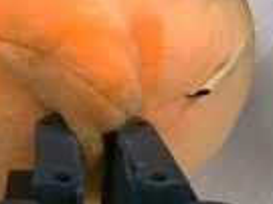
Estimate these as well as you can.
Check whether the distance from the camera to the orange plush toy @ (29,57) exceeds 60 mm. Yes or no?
yes

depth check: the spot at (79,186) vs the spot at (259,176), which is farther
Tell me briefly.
the spot at (259,176)

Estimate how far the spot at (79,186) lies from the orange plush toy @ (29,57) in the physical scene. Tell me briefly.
Looks like 30 mm.

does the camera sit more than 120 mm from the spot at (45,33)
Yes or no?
no

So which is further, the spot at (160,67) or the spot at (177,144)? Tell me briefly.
The spot at (177,144), I'd say.

